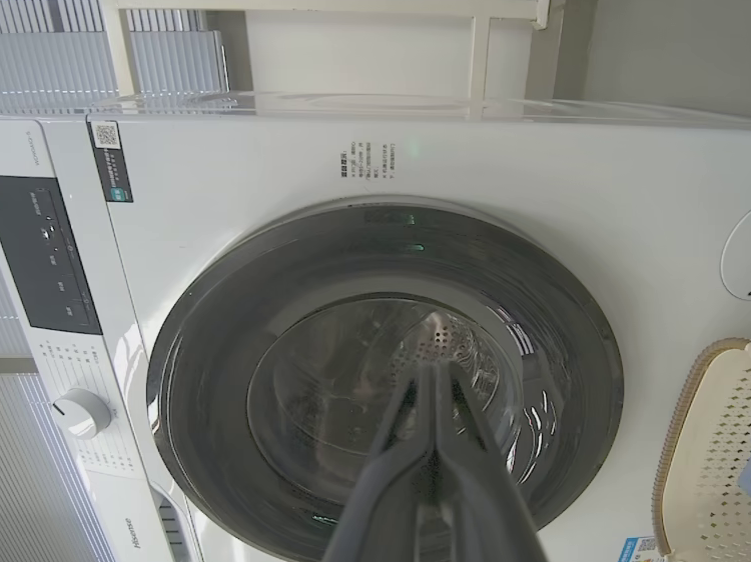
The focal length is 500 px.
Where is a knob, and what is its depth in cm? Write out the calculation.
Pixel: (79, 413)
Opposite edges: (65, 394), (97, 433)
Span in the image = √((97 - 65)² + (433 - 394)²) = 50 px
Physical span ≈ 5.0 cm
Distance = focal length × physical span / span in the image = 500 × 5.0 / 50 = 50.0 cm
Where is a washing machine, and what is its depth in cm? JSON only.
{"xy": [265, 245], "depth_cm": 38.6}
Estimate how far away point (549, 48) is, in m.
1.076
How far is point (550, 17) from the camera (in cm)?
106.6
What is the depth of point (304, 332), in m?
0.489
